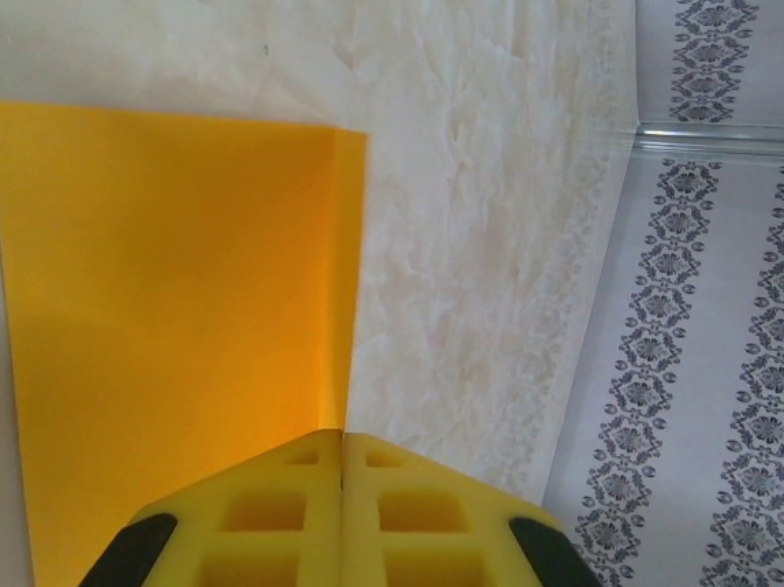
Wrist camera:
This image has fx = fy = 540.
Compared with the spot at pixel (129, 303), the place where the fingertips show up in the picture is lower.
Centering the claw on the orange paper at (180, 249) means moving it 1.4 inches to the left and 0.9 inches up.
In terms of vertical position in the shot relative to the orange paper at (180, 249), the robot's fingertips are further down.
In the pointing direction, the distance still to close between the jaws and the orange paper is 1.4 inches.
